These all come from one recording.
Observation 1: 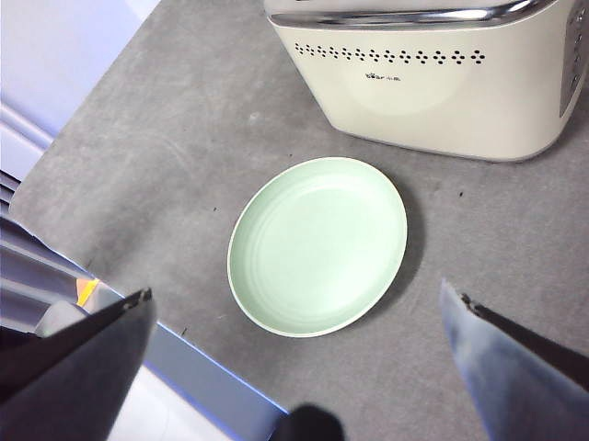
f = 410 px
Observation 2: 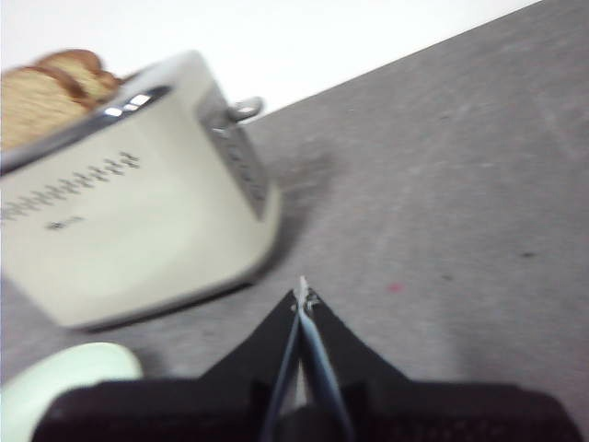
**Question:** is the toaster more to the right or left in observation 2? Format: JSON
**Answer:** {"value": "left"}

